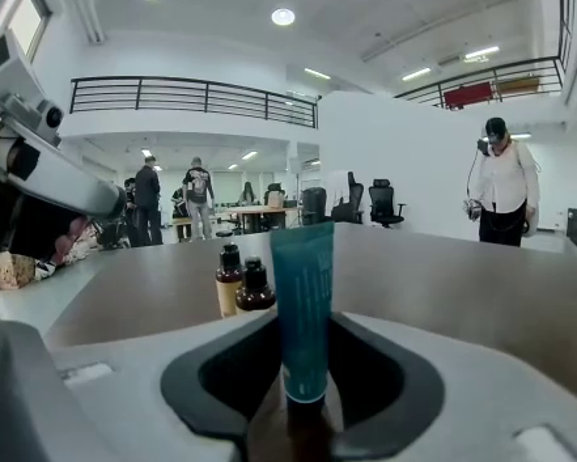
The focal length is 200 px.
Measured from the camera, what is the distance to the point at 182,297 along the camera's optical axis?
25.2 cm

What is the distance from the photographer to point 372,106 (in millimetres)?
3493

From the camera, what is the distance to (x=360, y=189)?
2.151 metres

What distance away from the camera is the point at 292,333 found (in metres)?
0.095

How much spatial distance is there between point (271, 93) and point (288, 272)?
18.689ft

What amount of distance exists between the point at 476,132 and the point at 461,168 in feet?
2.080

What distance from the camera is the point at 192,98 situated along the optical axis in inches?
148.00

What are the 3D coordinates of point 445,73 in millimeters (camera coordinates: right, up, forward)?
(5540, 5613, 4541)

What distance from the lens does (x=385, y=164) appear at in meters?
3.509

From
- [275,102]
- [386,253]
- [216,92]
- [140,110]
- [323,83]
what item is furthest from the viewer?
[323,83]

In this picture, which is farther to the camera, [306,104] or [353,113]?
[306,104]

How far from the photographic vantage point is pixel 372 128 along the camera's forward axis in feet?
11.837

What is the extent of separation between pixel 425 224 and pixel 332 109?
357.2cm

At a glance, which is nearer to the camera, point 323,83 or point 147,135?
point 147,135

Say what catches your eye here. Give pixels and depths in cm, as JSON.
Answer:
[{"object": "teal tube", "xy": [302, 302], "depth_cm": 9.3}]

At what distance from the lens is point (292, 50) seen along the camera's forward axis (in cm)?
456.2

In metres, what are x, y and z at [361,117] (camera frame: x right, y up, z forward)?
(1.588, 2.513, 3.762)

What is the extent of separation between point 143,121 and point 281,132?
10.501ft
